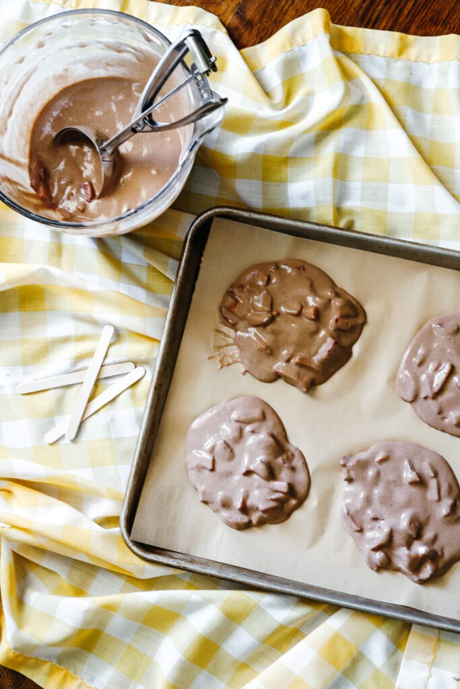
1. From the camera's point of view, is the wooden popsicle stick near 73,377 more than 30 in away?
Yes
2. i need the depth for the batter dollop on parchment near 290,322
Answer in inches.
37.9 in
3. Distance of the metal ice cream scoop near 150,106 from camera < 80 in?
Yes
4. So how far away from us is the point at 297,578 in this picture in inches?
37.3 in
